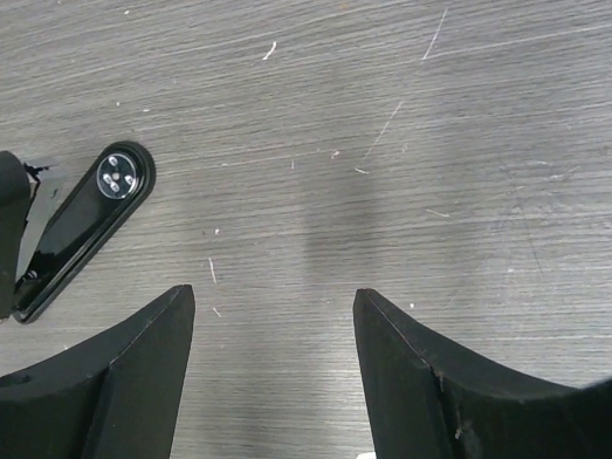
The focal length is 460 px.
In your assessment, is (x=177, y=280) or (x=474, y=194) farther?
(x=177, y=280)

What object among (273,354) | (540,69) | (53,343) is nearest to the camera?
(540,69)

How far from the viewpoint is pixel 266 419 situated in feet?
0.933

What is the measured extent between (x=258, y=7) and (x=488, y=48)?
0.432ft

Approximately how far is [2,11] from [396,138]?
0.945 feet

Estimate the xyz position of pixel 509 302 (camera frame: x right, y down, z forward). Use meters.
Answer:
(0.109, 0.039, 0.250)

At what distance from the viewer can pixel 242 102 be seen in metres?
0.278

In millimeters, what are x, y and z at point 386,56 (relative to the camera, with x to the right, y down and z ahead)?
(44, -95, 258)

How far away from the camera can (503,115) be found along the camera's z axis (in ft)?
0.810

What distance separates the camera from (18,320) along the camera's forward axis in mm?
314

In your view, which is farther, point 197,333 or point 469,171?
point 197,333

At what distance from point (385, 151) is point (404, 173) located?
1.6 cm

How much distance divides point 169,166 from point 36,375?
230 mm

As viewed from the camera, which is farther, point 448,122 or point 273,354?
point 273,354

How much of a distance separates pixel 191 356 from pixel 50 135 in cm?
18.1

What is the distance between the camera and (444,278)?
257 mm

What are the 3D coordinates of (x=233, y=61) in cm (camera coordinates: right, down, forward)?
(-4.4, -10.1, 27.8)

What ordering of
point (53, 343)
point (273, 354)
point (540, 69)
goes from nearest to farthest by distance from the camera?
point (540, 69)
point (273, 354)
point (53, 343)

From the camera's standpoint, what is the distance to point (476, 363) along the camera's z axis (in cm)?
8.5

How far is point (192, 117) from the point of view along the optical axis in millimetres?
286

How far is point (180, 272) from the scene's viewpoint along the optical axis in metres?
0.292

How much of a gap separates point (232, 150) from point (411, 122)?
106 mm

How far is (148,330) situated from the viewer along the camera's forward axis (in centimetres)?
10.1
